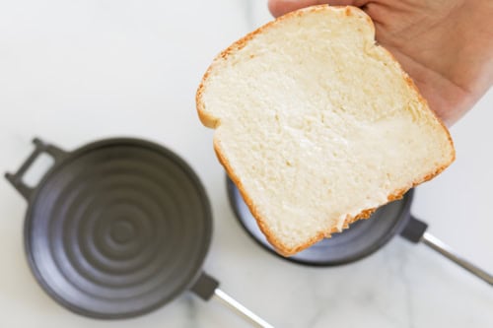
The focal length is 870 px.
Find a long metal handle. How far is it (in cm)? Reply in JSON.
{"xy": [241, 309], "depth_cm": 49.4}
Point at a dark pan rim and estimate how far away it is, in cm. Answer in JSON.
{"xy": [77, 155], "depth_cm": 50.8}
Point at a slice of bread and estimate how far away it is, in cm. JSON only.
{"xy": [318, 123], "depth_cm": 43.2}
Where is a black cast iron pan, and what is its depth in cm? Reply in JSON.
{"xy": [118, 229], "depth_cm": 51.7}
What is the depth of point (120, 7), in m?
0.54
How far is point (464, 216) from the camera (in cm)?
52.7
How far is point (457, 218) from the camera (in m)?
0.53
